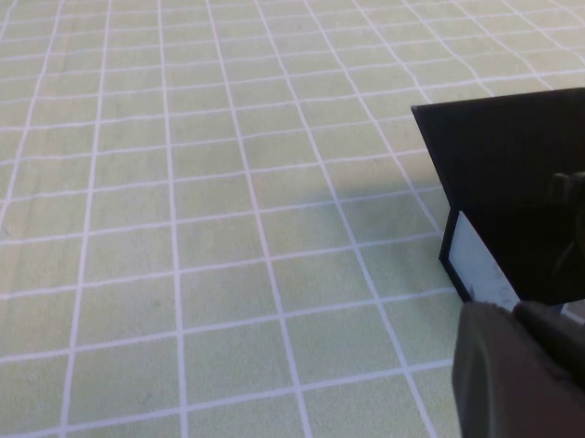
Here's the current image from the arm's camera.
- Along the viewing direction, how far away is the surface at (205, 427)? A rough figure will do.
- 24 centimeters
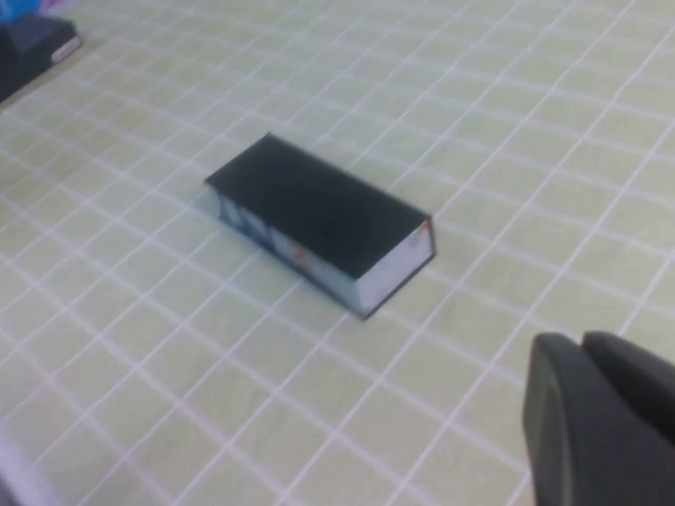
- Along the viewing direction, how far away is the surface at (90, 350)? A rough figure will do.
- 46 centimeters
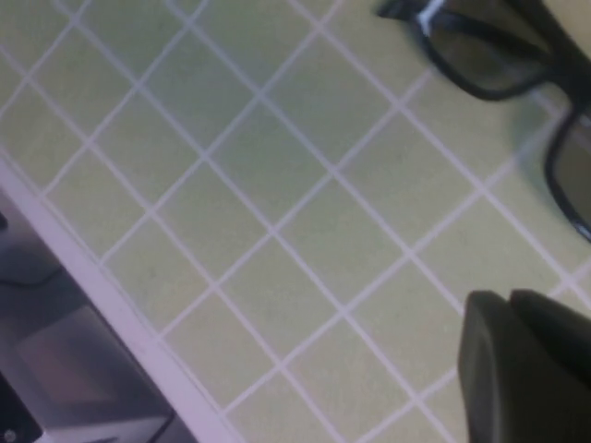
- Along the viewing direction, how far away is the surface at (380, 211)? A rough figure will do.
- 26 centimeters
